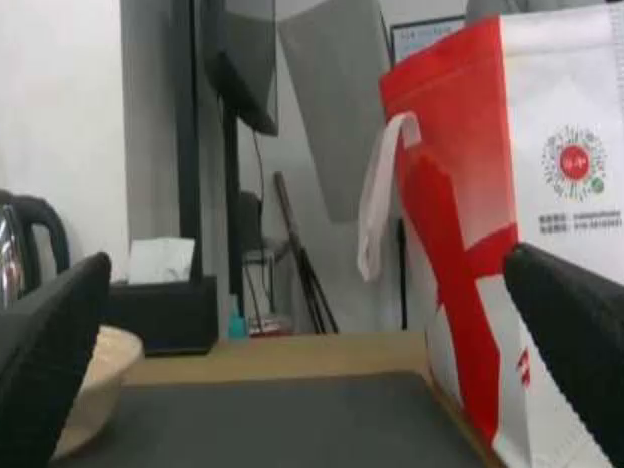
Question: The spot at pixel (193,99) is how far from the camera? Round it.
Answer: 104 centimetres.

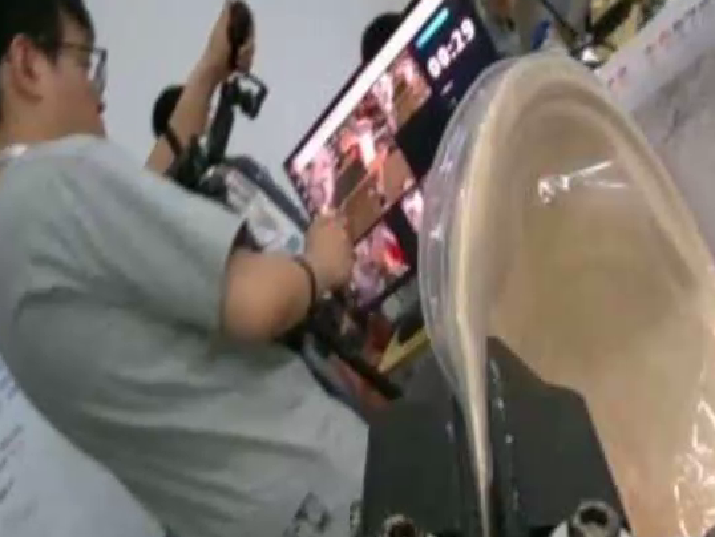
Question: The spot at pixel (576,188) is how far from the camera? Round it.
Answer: 19 centimetres.

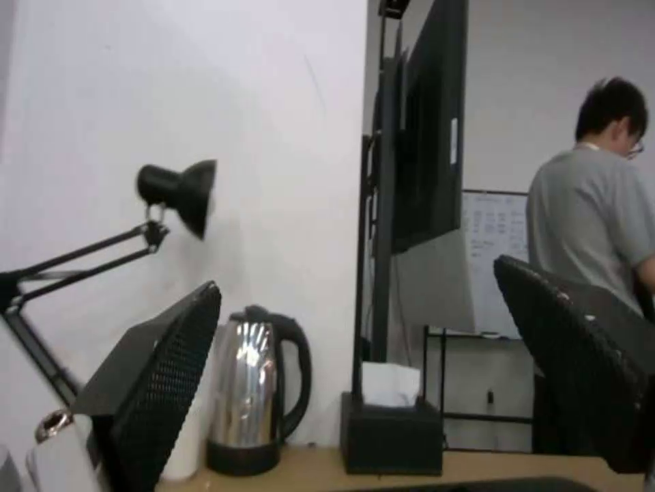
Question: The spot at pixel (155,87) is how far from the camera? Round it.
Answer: 77 centimetres.

